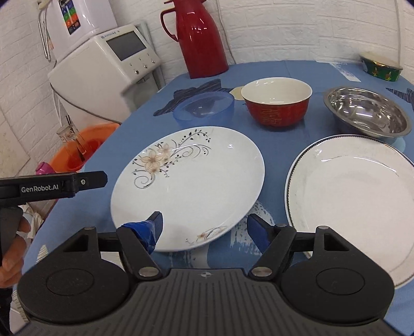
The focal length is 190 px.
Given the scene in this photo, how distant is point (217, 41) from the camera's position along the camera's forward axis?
1.695 ft

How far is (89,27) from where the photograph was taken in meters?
0.420

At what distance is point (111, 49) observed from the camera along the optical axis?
1.562 feet

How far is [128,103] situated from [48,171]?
366mm

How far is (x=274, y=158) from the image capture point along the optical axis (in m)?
0.235

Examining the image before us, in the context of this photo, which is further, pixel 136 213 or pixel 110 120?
pixel 110 120

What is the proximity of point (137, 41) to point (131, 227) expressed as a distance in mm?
732

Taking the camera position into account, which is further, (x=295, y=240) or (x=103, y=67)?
(x=103, y=67)

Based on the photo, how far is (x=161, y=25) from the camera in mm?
572

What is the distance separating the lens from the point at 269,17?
462mm

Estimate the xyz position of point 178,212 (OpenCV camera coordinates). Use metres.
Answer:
(-0.033, 0.049, 0.212)

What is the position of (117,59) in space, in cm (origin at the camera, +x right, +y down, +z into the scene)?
(-28.9, -35.1, 49.3)

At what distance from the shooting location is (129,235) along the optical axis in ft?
0.266

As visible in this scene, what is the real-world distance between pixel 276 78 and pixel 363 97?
156mm

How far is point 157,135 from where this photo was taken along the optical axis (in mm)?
354

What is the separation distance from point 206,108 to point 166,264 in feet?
0.895

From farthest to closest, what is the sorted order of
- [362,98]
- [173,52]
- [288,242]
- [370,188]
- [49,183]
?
[173,52] → [362,98] → [370,188] → [49,183] → [288,242]

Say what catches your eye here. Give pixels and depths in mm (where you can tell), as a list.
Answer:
- red bowl [277,103]
- steel bowl [367,114]: 216 mm
- plain white plate [357,201]: 152 mm
- blue plastic bowl [204,108]: 346 mm
- green bowl [382,67]
